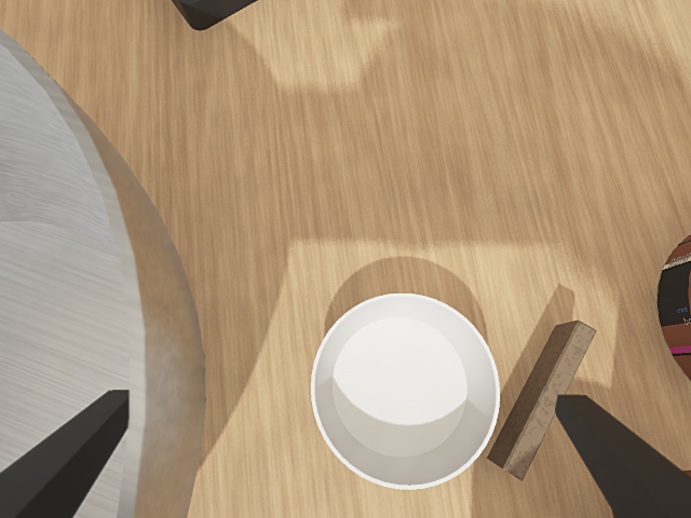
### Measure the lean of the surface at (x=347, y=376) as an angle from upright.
90°

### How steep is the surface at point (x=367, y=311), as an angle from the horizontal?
76°

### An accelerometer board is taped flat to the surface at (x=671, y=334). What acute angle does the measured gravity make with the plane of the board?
0°

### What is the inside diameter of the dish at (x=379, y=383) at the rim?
66 millimetres

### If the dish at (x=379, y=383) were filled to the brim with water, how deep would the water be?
20 millimetres

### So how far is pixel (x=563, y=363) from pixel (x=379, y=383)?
70 millimetres

